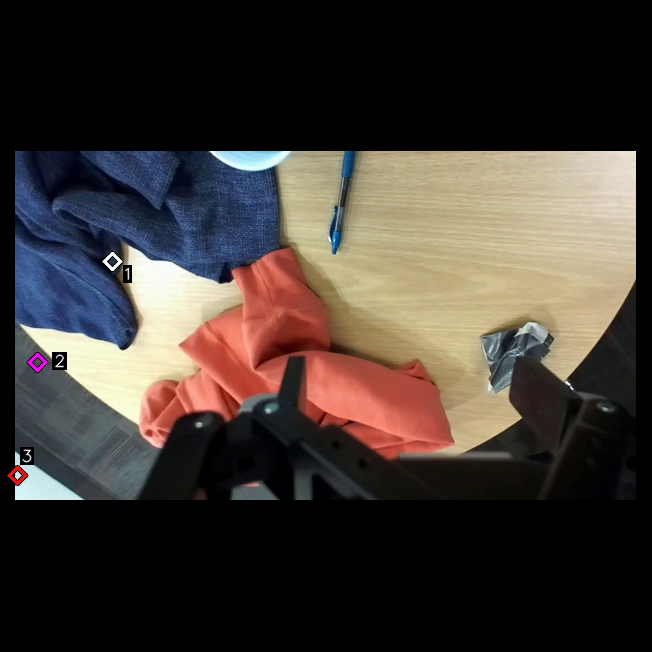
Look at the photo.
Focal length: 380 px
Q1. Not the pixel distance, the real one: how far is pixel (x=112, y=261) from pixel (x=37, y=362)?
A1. 205.3 centimeters

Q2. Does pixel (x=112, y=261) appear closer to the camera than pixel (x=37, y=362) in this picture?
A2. yes

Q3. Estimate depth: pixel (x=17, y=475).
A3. Roughly 232.7 centimeters from the viewpoint.

